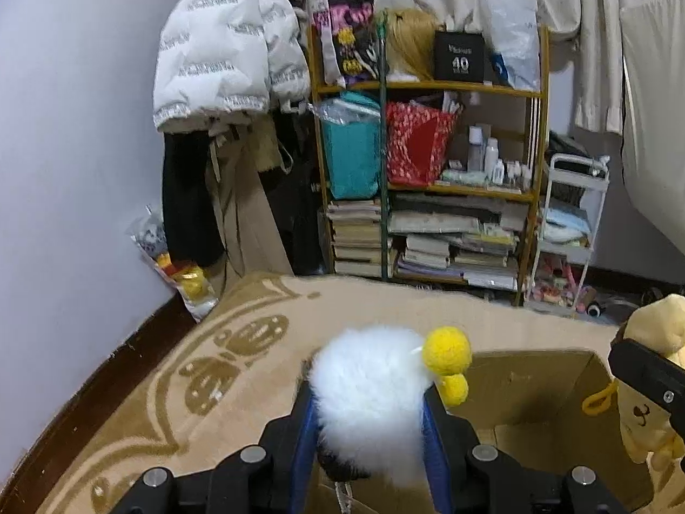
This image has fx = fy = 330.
1. To tow the yellow plush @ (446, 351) further from the centre of the photo, which side of it should the rope be tied to, left or right?
Options: right | left
right
2. Were the yellow plush exchanged with an item placed at the very middle of the picture, in which direction, right or left, would the yellow plush be carried?
Options: left | right
left
